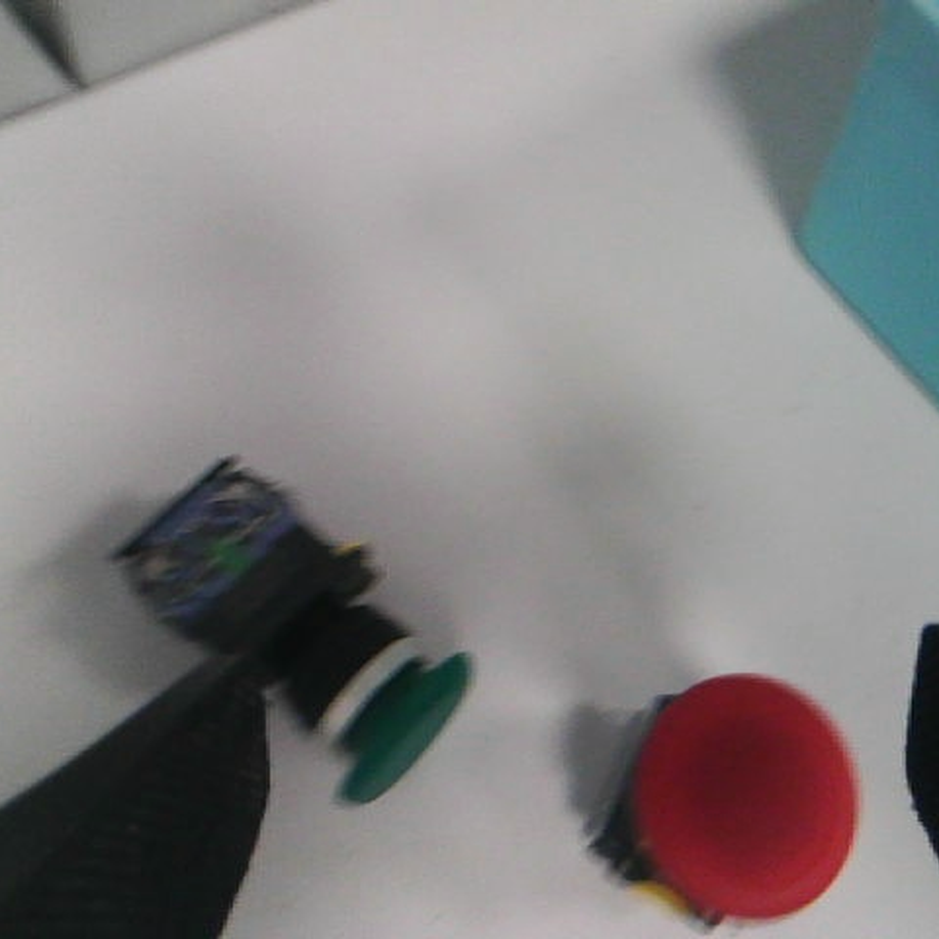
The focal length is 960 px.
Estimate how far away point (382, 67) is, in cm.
30.1
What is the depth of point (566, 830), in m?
0.228
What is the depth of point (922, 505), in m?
0.270
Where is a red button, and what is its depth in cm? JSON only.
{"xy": [742, 783], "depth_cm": 16.6}
